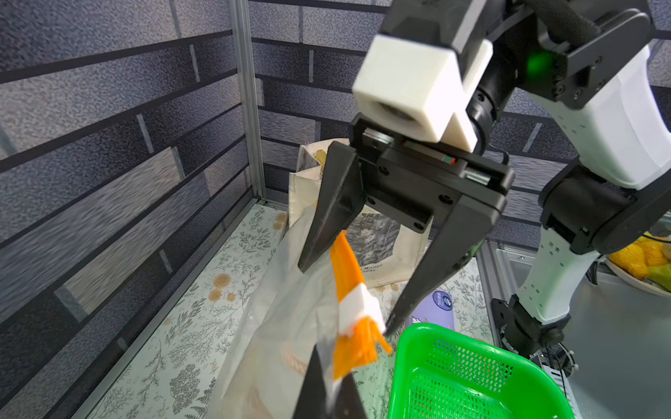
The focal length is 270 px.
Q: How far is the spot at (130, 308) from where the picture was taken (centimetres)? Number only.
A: 53.2
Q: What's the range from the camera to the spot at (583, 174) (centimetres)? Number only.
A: 35.5
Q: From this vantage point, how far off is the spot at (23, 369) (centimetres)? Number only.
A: 37.1
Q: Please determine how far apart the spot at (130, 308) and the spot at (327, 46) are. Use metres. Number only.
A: 0.703
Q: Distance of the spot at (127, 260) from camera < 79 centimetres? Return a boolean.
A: true
